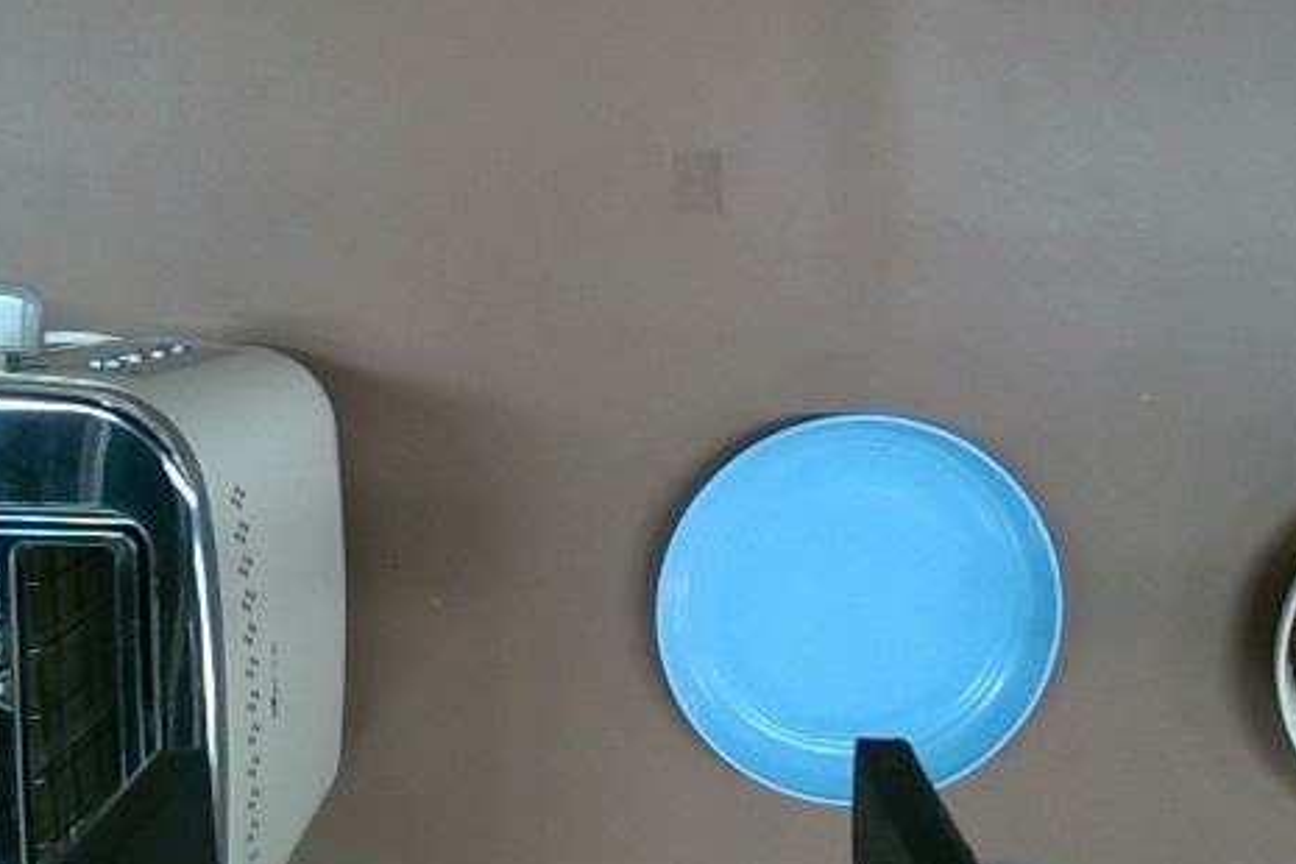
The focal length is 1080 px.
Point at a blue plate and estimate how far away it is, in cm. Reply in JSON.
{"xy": [859, 586], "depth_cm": 54.1}
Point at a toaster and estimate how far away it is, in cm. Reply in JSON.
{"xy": [129, 500], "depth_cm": 36.5}
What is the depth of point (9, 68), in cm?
53.0
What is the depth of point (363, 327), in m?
0.540
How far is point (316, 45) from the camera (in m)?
0.527
